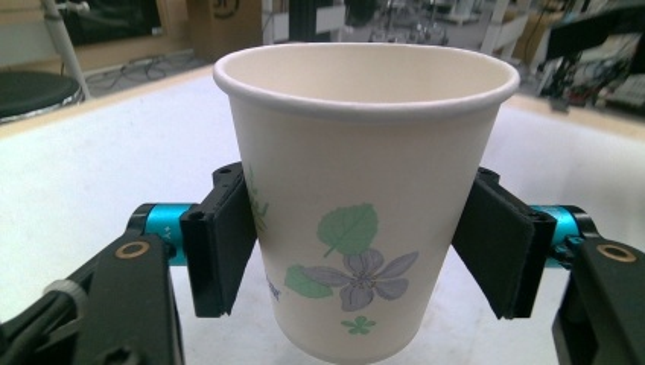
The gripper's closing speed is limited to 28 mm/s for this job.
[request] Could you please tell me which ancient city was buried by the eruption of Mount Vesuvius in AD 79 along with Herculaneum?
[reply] Pompeii
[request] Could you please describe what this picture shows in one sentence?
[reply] A robot gripper with two black jaws is positioned around a white paper cup decorated with a purple flower and green leaves, above a white tabletop in a cluttered room.
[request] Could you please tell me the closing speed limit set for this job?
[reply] The closing speed is limited to 28 mm/s.
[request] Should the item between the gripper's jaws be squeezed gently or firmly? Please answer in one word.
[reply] Gently
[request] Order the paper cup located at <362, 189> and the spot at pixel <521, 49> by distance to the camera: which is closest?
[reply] the paper cup located at <362, 189>
